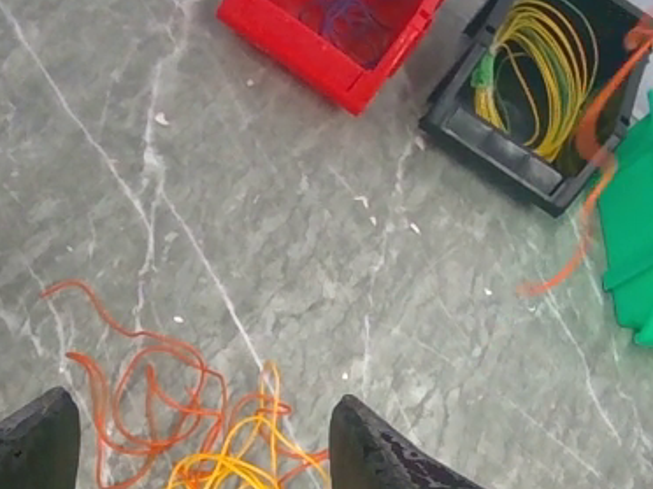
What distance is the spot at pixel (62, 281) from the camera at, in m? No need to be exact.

The spot at pixel (62, 281) appears at a camera distance of 0.42 meters.

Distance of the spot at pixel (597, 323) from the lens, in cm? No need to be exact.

The spot at pixel (597, 323) sits 57 centimeters from the camera.

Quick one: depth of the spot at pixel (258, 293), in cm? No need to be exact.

The distance from the camera to the spot at pixel (258, 293) is 47 centimeters.

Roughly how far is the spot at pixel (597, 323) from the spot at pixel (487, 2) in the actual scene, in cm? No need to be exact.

The spot at pixel (487, 2) lies at a distance from the spot at pixel (597, 323) of about 26 centimeters.

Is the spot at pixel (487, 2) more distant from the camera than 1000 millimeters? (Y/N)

N

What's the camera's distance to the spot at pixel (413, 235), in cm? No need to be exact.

Along the camera's viewing axis, the spot at pixel (413, 235) is 54 centimeters out.

